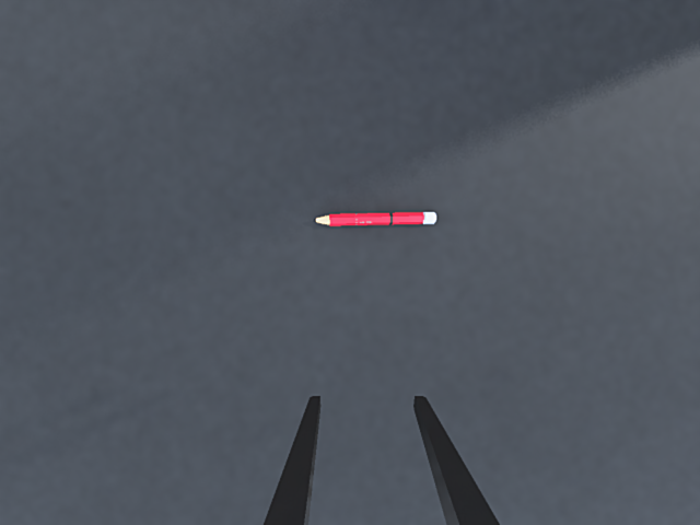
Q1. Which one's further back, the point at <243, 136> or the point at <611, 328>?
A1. The point at <611, 328>.

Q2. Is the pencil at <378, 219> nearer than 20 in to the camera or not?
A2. Yes.

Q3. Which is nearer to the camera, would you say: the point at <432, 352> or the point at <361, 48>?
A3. The point at <361, 48>.

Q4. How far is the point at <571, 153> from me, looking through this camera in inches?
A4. Approx. 7.0 in.

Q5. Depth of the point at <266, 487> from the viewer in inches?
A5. Approx. 10.4 in.

